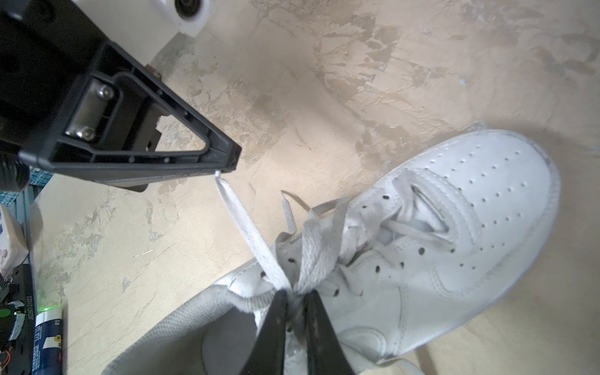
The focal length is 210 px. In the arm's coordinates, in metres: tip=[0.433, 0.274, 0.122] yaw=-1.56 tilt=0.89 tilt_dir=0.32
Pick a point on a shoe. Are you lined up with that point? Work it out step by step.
Shoe: pixel (415, 253)
Going straight down, the gripper lands at: (294, 305)
Error right in the image: about 0.056 m
Error up in the image: about 0.020 m
Image right, in the arm's axes = (cos(yaw), sin(yaw)) = (cos(-1.56), sin(-1.56)) = (0.011, -1.000)
Image up, in the arm's axes = (-sin(yaw), cos(yaw)) = (1.000, 0.011)
Move = error right * image right + error up * image up = 0.056 * (0.011, -1.000) + 0.020 * (1.000, 0.011) = (0.021, -0.056) m
Goal = tip + move = (0.433, 0.274) + (0.021, -0.056) = (0.454, 0.218) m
Distance to move = sqrt(0.021^2 + (-0.056)^2) = 0.060 m
Lined up (within 0.02 m)? 0.060 >= 0.02, so no
